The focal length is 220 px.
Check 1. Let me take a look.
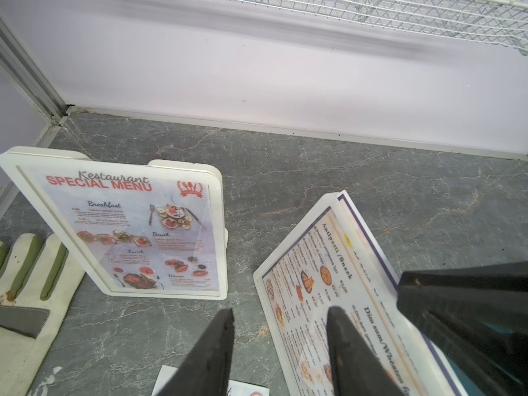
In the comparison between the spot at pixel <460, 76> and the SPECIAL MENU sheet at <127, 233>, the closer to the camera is the SPECIAL MENU sheet at <127, 233>.
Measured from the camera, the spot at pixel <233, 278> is 35cm away.
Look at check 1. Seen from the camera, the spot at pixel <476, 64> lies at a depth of 40cm.
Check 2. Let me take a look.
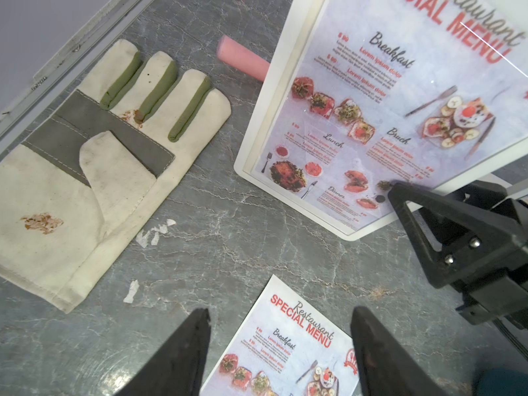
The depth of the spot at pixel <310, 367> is 24cm.
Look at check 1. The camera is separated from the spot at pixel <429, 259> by 39cm.
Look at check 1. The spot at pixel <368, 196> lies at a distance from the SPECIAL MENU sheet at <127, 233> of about 41cm.
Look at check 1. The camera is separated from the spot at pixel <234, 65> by 43cm.
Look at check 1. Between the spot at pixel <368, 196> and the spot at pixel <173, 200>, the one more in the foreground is the spot at pixel <173, 200>.
